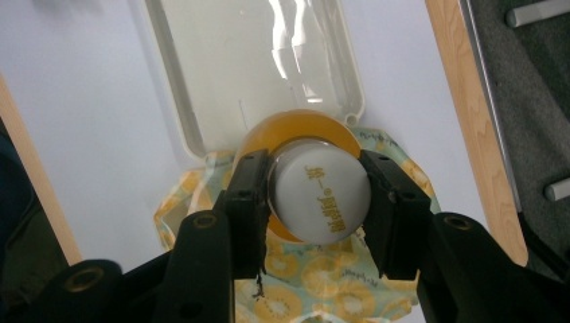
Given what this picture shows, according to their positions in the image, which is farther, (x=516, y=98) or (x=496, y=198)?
(x=516, y=98)

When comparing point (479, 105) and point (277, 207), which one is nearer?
point (277, 207)

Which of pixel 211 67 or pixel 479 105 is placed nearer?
pixel 211 67

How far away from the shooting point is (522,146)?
1.17 metres

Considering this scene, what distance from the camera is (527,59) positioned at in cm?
116.6

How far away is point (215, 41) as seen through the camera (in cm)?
33.1

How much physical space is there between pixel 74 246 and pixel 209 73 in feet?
0.79

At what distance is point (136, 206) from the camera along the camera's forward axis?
323mm

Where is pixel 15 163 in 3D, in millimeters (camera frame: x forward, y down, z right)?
(362, 3, -335)

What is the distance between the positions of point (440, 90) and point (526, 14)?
1.13 meters

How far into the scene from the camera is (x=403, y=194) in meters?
0.08

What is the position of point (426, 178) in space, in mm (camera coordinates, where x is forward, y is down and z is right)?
(301, 18, 147)

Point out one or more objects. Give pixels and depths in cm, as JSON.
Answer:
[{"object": "bottle", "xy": [319, 193], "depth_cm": 8.9}]

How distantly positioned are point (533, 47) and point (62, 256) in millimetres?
1616

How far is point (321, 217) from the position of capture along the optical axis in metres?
0.09

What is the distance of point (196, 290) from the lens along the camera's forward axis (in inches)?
2.03

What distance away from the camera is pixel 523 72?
1163 mm

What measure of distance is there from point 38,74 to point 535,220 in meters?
1.61
